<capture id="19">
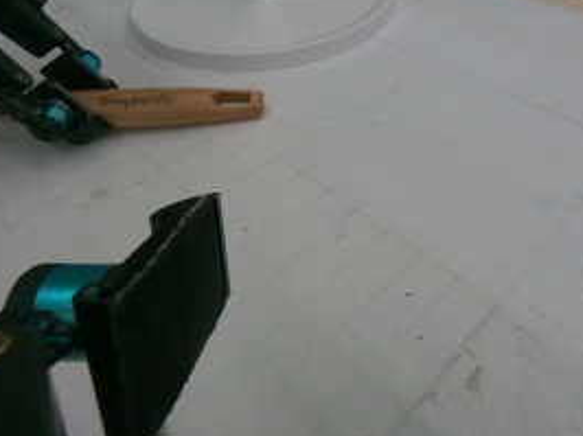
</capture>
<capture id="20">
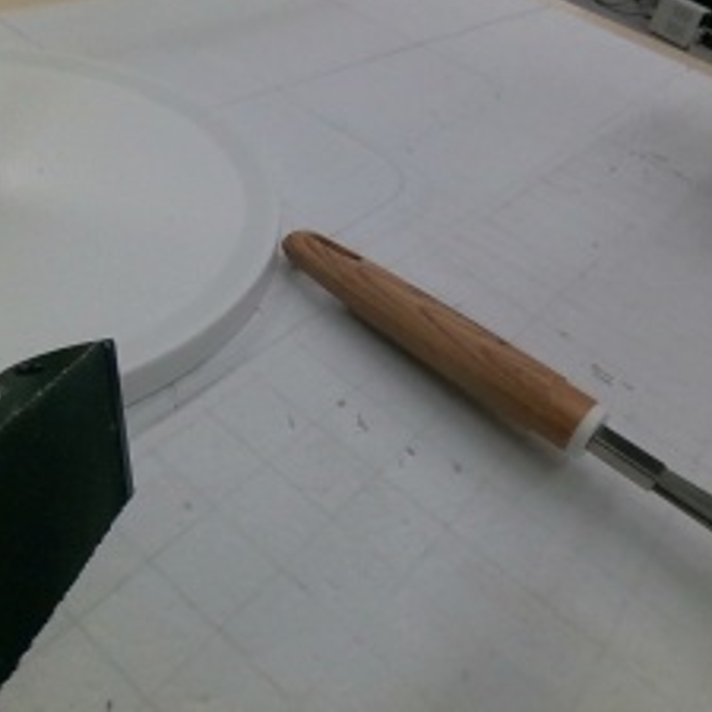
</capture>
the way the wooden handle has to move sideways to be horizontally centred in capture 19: right.
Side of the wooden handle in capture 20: right.
